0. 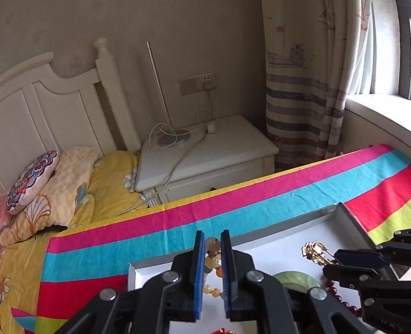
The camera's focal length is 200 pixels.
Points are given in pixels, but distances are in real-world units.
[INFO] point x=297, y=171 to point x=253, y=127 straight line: 0.547 m
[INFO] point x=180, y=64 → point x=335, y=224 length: 0.882 m
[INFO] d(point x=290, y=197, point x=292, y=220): 0.078 m
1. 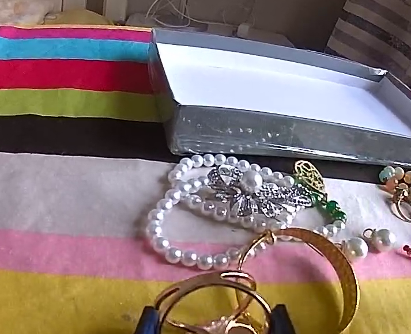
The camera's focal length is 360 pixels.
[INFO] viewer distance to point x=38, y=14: 0.819 m
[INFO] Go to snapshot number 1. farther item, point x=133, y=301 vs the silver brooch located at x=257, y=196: The silver brooch located at x=257, y=196
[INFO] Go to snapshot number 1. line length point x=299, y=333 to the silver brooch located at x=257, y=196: 0.073 m
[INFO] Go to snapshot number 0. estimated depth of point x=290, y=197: 0.300 m
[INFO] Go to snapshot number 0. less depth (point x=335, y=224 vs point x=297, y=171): Point x=335, y=224
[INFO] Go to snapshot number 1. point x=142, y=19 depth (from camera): 0.972 m
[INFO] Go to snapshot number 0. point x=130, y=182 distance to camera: 0.724 m
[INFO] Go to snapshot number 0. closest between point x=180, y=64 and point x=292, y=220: Point x=292, y=220
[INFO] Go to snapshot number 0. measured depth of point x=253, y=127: 0.866 m
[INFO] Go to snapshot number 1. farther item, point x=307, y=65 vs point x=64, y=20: Point x=64, y=20
